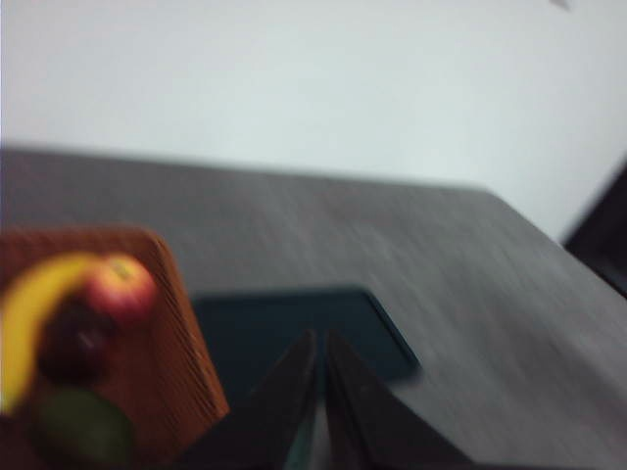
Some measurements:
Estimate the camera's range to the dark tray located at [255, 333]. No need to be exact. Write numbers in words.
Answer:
fifty-one centimetres
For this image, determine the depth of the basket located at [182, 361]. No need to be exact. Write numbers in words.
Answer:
forty centimetres
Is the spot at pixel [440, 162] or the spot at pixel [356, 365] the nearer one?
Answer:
the spot at pixel [356, 365]
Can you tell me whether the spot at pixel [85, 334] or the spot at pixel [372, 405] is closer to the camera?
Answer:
the spot at pixel [372, 405]
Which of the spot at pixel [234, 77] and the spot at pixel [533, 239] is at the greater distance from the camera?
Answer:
the spot at pixel [533, 239]
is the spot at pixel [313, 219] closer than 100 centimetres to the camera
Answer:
yes
